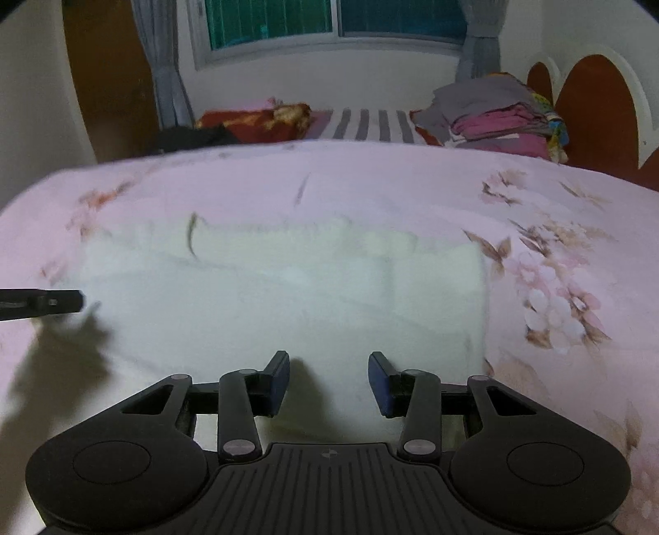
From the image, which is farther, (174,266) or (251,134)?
(251,134)

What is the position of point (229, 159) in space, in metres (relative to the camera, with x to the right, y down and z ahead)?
(-0.149, -0.191, 0.424)

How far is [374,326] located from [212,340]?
109mm

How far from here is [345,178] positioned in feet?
1.133

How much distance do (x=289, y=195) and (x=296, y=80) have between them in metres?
1.662

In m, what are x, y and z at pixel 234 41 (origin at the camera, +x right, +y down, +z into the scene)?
(-0.570, -1.507, 1.388)

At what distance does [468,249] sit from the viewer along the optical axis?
23.8 centimetres

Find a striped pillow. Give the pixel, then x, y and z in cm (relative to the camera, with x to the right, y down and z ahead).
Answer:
(370, 123), at (21.8, -80.7, 137.2)

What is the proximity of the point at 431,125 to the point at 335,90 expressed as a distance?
26.56 inches

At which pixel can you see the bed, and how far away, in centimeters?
(288,185), 34.2 centimeters

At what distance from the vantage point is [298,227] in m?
0.281

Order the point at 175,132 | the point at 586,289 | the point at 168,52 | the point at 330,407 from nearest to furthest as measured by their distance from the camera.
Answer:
the point at 330,407 < the point at 586,289 < the point at 175,132 < the point at 168,52

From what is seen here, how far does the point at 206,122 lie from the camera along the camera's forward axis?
1283mm

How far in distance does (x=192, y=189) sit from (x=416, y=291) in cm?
30.8

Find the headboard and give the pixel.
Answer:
[597, 110]

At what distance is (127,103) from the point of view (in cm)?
159.3

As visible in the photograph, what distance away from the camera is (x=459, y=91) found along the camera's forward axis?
1.177 meters

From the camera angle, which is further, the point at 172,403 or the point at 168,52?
the point at 168,52

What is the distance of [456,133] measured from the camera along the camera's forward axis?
3.491 ft

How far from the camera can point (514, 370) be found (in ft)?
0.569

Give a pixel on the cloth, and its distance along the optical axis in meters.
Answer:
[288, 296], 0.220 meters
